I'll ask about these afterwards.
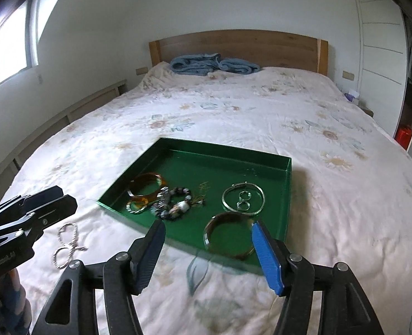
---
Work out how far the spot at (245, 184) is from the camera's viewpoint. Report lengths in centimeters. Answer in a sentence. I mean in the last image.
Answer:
I'd say 29.4 cm.
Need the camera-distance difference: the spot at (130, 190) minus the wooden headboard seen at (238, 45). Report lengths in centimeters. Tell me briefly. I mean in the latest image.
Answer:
Roughly -102.7 cm.
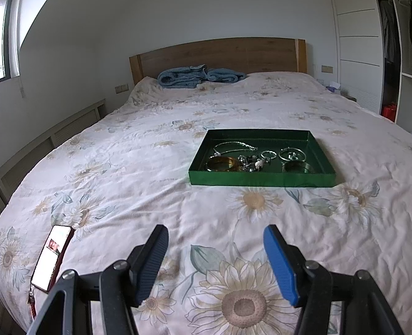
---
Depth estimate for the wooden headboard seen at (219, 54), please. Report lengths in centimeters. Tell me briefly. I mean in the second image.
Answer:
Maybe 164.8 cm.
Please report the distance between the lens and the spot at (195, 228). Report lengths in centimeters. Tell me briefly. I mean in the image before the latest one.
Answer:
Estimated at 23.9 cm.
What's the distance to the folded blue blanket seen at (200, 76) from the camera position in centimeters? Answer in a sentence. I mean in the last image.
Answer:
It's roughly 148.7 cm from the lens.
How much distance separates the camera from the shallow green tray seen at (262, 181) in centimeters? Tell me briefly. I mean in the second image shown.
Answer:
Estimated at 34.9 cm.
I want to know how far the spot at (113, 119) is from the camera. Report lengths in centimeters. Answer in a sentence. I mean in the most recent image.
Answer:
The camera is 109.7 cm from the spot at (113, 119).
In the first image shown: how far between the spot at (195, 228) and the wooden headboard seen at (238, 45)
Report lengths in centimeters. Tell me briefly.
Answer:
Just about 169.5 cm.
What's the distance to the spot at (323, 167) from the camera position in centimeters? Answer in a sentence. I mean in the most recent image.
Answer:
It's roughly 37.5 cm from the lens.
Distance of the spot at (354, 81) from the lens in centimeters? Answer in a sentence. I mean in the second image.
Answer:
That's 143.5 cm.
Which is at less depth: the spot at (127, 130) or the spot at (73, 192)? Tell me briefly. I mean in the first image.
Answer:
The spot at (73, 192), I think.
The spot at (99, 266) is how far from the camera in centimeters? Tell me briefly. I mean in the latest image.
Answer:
24.1 cm.
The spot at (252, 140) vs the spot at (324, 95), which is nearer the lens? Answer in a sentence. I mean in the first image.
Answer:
The nearer one is the spot at (252, 140).
